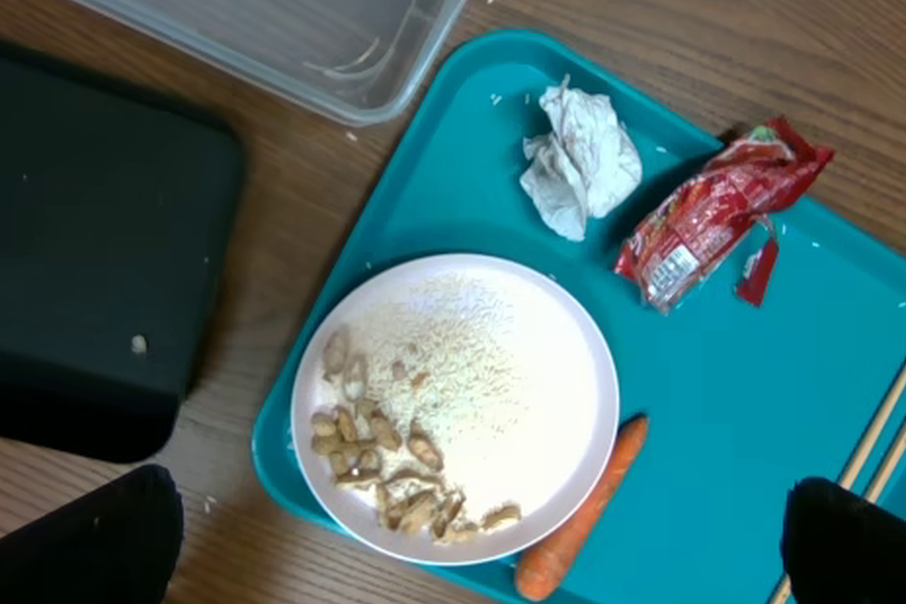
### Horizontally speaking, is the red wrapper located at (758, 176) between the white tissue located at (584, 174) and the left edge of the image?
no

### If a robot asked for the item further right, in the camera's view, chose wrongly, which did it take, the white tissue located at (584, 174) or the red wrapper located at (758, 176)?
the white tissue

